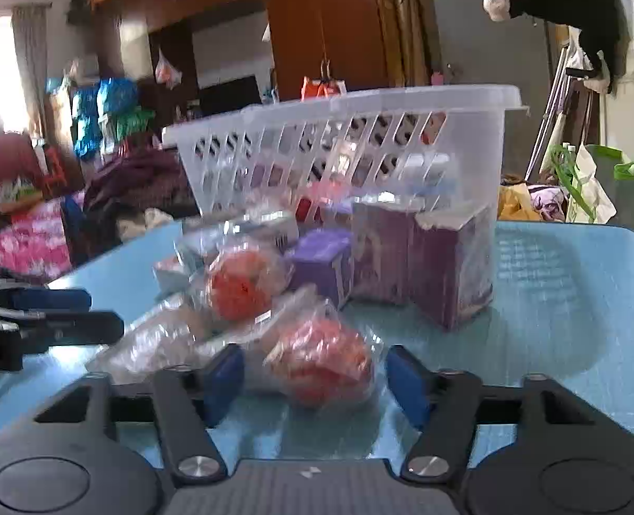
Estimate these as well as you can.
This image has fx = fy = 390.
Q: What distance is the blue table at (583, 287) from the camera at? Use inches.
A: 8.8 in, roughly.
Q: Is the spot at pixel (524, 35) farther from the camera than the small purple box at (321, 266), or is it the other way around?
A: The spot at pixel (524, 35).
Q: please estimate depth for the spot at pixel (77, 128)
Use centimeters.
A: Estimated at 289.4 cm.
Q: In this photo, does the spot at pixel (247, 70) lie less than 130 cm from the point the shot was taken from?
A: No.
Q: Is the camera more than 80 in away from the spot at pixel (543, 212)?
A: No.
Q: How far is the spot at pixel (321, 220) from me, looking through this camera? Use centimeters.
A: I'd say 27.3 cm.
